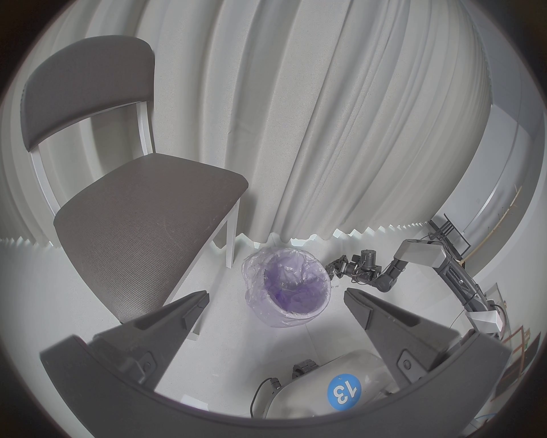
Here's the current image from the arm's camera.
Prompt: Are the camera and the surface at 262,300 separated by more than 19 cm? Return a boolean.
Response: True

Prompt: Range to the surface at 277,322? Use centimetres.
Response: About 37.7 cm.

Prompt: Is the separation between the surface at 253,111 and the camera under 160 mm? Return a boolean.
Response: False

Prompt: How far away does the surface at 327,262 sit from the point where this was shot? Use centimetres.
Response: The surface at 327,262 sits about 82.9 cm away.

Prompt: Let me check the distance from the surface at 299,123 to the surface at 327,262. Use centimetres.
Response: I'd say 73.4 cm.

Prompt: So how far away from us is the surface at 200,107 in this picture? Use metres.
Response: It's roughly 0.367 m from the lens.

